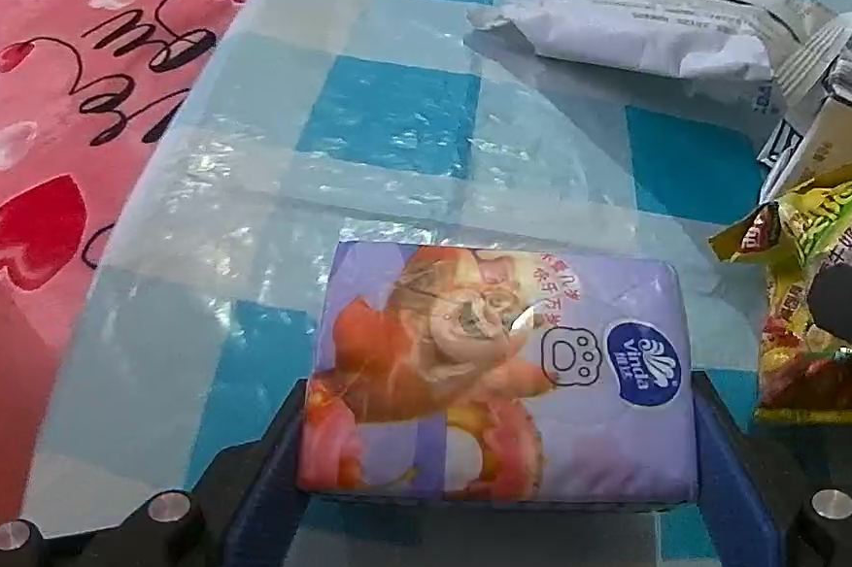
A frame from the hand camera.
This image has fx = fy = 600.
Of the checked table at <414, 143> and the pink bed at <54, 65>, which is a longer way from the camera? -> The pink bed
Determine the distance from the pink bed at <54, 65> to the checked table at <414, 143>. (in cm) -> 37.4 cm
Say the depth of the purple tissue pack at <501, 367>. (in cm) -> 10.4 cm
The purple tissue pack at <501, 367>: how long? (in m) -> 0.069 m
